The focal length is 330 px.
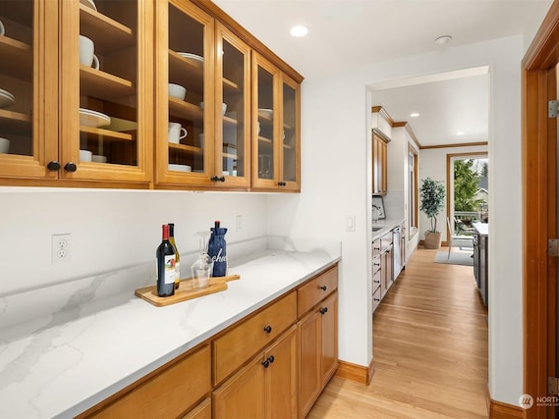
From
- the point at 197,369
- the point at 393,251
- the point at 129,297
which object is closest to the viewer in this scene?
the point at 197,369

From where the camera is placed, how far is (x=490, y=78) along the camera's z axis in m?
1.95

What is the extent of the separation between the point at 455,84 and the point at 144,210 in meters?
3.42

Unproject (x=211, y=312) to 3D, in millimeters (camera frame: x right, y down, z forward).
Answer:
(-259, 395, 1251)

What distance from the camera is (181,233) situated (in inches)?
74.3

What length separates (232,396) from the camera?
1.25m

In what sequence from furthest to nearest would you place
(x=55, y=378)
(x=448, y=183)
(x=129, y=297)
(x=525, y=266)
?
(x=448, y=183) → (x=525, y=266) → (x=129, y=297) → (x=55, y=378)

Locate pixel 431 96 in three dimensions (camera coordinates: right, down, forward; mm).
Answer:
(1817, -1348, 3922)

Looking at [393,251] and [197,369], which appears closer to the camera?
[197,369]

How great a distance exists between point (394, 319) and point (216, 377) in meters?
2.77

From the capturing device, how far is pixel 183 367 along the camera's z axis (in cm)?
102

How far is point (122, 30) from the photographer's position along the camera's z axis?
3.86ft

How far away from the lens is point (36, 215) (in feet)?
4.03

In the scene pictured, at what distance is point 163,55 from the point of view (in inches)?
51.7

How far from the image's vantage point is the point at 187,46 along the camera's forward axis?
1.45 meters

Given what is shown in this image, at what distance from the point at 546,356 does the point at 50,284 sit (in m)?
2.47

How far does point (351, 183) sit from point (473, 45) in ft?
3.61

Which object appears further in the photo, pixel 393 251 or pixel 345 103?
pixel 393 251

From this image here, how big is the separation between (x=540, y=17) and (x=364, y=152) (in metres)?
1.11

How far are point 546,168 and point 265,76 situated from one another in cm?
166

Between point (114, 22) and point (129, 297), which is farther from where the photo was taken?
point (129, 297)

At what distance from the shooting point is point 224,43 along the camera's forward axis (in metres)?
1.67

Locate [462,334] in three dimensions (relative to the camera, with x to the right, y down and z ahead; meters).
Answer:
(1.72, 1.18, 3.10)
